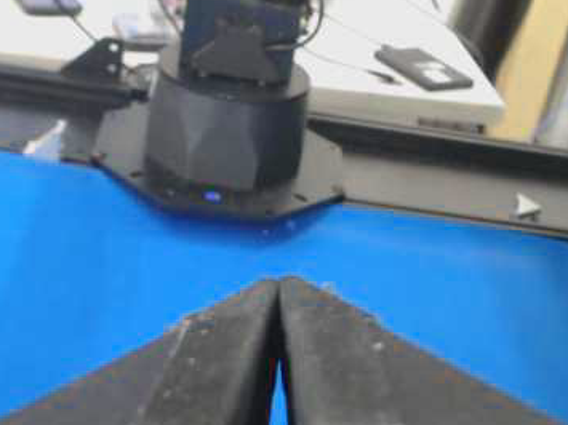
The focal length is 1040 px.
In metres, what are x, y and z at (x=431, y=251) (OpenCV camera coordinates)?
(0.116, 0.031, 0.817)

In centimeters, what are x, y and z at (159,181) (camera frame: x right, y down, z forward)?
(-9.6, -2.4, 80.5)

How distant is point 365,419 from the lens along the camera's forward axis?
0.322ft

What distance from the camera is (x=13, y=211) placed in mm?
760

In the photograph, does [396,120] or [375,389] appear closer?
[375,389]

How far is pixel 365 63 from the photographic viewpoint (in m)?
1.25

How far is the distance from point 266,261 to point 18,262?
0.18 m

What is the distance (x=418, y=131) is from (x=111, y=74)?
0.30 meters

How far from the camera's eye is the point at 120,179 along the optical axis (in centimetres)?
81.0

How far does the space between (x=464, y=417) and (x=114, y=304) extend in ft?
1.95

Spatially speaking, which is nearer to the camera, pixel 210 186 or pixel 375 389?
pixel 375 389

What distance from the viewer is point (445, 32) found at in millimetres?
1419

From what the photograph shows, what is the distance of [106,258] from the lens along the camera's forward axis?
2.378ft

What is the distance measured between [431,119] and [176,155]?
46.6 centimetres

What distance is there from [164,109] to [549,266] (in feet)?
1.08

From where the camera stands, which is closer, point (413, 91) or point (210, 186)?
point (210, 186)

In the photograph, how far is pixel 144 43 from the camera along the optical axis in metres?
1.14

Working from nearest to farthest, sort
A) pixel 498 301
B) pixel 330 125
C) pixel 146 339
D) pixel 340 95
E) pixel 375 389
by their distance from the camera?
pixel 375 389 → pixel 146 339 → pixel 498 301 → pixel 330 125 → pixel 340 95

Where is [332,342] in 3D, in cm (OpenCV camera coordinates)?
(0.6, 1.5, 12.3)

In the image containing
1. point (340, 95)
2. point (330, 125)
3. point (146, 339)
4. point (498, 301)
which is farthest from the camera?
point (340, 95)

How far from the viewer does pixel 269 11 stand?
0.77m

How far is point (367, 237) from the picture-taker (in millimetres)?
820

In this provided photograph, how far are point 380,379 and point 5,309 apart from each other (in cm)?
57.4
